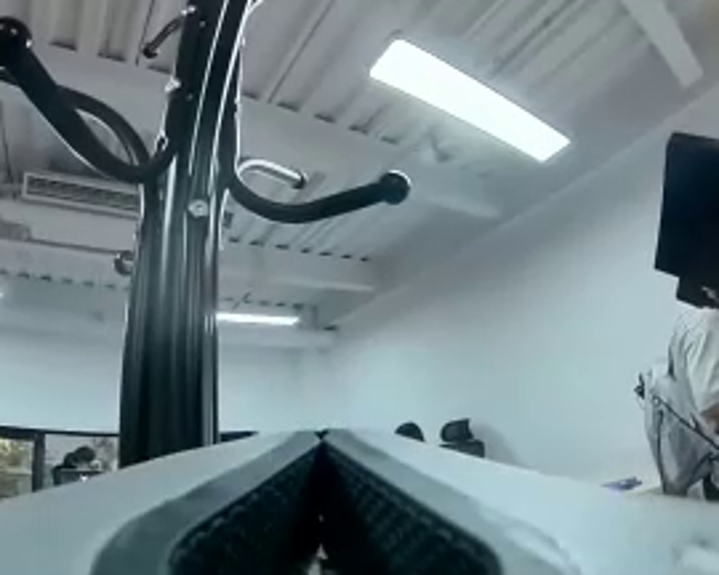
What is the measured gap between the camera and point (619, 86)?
2.404 m

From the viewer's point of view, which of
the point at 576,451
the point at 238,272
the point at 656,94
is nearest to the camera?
the point at 656,94

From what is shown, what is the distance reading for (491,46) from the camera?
6.548 ft

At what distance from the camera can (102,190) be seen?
2.270 m

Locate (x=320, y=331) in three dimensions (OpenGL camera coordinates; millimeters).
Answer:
(-502, -583, -5263)

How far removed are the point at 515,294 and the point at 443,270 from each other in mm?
804

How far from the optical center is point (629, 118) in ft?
7.809

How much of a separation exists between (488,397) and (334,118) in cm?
256.1

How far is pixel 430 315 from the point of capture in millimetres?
3937

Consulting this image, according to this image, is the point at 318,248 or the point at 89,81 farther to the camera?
the point at 318,248

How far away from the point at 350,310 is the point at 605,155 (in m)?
3.306

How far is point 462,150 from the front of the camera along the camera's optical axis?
2878 mm

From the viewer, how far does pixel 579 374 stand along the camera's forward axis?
9.018ft

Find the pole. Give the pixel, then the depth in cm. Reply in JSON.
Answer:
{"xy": [171, 288], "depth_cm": 18.4}

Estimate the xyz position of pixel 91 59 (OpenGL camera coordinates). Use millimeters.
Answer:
(-1351, 1130, -1575)

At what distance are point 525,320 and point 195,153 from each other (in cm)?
324.8

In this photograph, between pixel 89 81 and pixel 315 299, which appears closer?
pixel 89 81

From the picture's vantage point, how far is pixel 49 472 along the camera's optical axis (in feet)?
12.038
